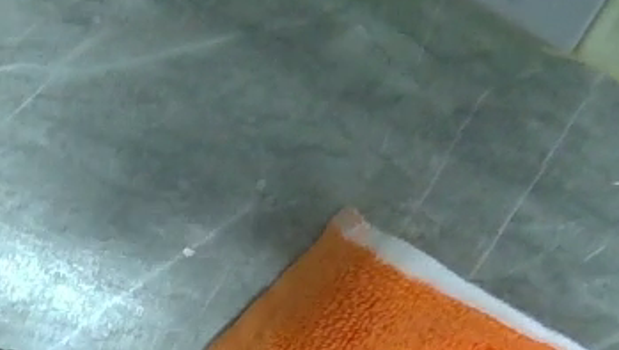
Given the surface at (605, 9) and the surface at (245, 262), the farther one from the lens is the surface at (245, 262).
From where the picture was taken, the surface at (4, 139) is about 17.9cm away.
The camera depth at the surface at (392, 80) is 18.7cm.
In camera coordinates, the surface at (415, 201) has a depth of 19.5cm.
